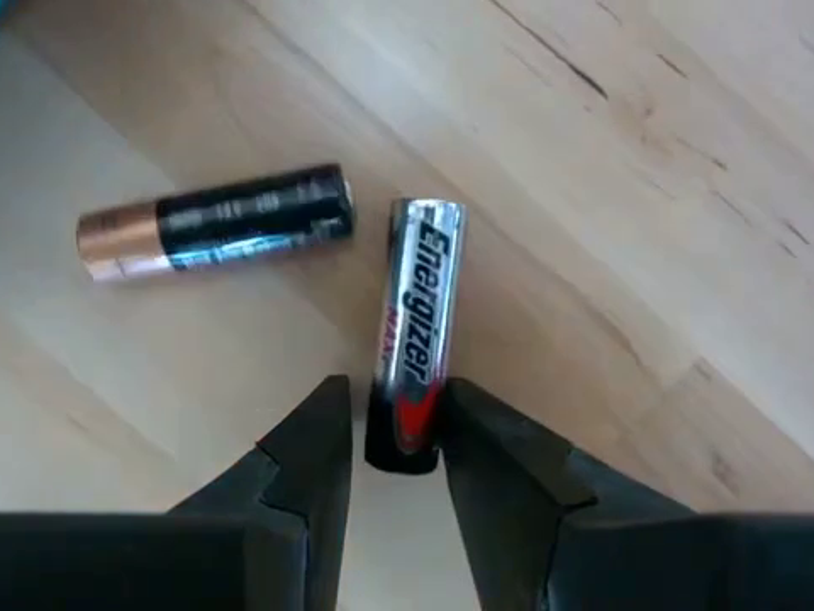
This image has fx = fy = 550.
> In this photo, is the black-and-copper battery located at column 219, row 221 on the right or the left side of the gripper?
left
> Does the silver battery located at column 414, row 323 appear to the left or to the right of the black-and-copper battery located at column 219, row 221 in the frame?
right
> Is the black-and-copper battery located at column 219, row 221 down or up from the silver battery located at column 414, row 323, going by the image?
up
